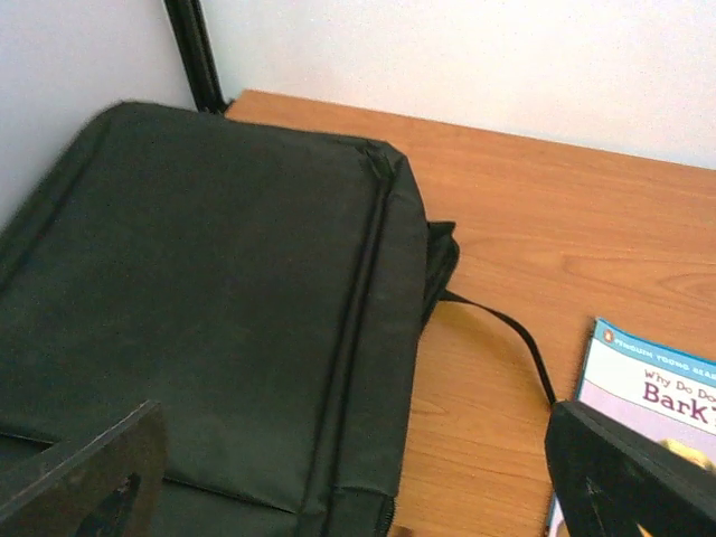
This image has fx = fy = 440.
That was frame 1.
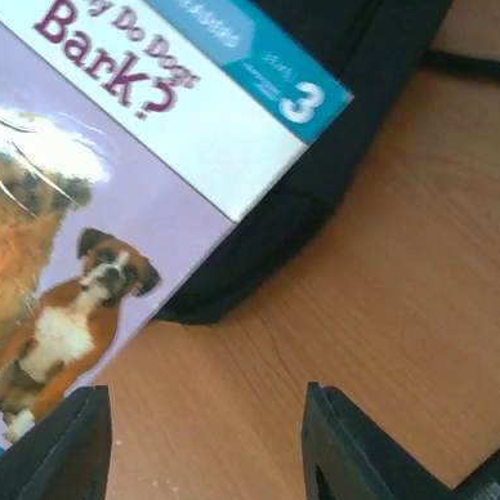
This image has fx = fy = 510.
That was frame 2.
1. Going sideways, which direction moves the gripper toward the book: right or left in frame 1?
right
